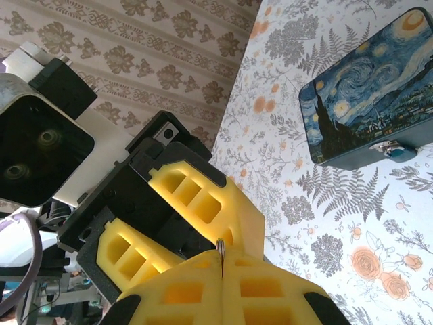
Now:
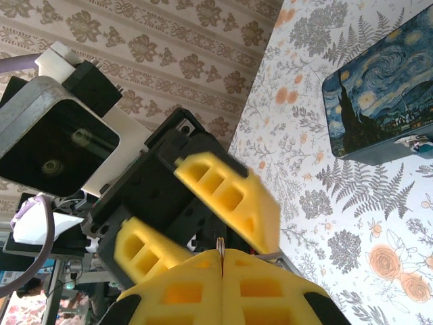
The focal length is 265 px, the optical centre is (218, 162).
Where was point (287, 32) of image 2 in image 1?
[262, 43]
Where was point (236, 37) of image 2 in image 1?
[213, 48]
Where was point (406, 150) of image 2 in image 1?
[380, 155]
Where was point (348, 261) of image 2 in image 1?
[332, 264]
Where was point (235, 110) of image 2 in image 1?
[214, 119]
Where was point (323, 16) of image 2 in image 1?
[296, 28]
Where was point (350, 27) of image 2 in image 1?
[322, 39]
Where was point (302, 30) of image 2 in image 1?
[276, 41]
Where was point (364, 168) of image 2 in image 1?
[342, 173]
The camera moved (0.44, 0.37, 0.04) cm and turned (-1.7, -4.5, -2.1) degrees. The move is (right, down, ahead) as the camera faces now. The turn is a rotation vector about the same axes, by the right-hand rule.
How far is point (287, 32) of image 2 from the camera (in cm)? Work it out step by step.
In image 1: (262, 43)
Lens distortion: small
Corrected for the turn = (262, 43) rotated by (1.7, 4.5, 2.1) degrees = (289, 33)
Disparity in x = 289 - 287 = 2 px, too small to triangulate
Depth ~ 61.9 cm
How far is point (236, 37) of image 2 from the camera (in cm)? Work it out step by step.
In image 1: (213, 48)
Lens distortion: small
Corrected for the turn = (213, 48) rotated by (1.7, 4.5, 2.1) degrees = (238, 39)
Disparity in x = 238 - 236 = 2 px, too small to triangulate
Depth ~ 72.9 cm
